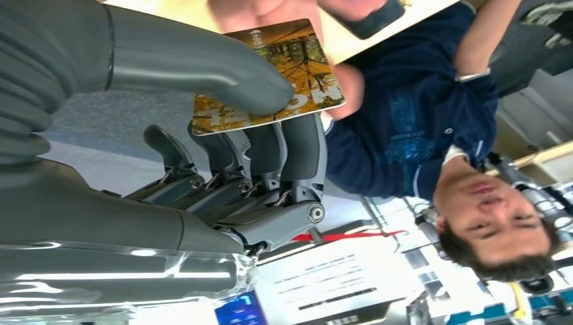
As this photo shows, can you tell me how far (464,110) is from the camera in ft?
2.608
